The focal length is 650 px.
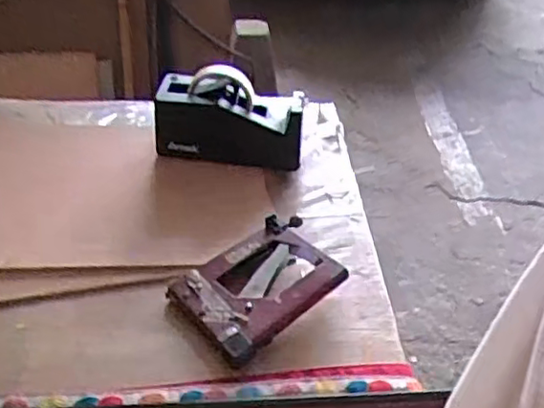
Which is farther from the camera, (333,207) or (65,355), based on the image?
(333,207)

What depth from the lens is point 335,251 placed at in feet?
2.528

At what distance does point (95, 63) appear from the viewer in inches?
67.31

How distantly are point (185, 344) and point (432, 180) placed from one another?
1717 millimetres

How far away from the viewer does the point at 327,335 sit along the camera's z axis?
0.658 meters

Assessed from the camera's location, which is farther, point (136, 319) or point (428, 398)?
point (136, 319)

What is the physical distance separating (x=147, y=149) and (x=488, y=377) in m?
0.710

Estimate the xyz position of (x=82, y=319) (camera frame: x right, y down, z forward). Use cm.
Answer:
(-19.6, 11.9, 66.6)

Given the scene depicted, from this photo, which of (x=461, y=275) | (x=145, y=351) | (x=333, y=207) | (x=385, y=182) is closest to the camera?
(x=145, y=351)

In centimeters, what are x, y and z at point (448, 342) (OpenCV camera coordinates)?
(44.9, 35.1, 164.3)

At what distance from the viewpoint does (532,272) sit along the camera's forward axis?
0.277 metres

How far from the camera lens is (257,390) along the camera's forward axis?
0.608 metres

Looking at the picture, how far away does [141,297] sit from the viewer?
698 millimetres

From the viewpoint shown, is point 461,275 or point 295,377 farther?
point 461,275

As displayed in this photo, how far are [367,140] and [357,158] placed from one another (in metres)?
0.101

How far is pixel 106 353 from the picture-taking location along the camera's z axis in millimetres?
643

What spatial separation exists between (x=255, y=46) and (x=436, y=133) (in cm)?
83.2

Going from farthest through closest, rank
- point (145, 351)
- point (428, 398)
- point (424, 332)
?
point (424, 332) > point (145, 351) > point (428, 398)

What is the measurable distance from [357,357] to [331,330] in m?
0.039

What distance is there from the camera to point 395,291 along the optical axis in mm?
1768

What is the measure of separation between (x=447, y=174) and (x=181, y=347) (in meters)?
1.783

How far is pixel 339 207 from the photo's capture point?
846 mm

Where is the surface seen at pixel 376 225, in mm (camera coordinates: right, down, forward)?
(325, 67, 2019)
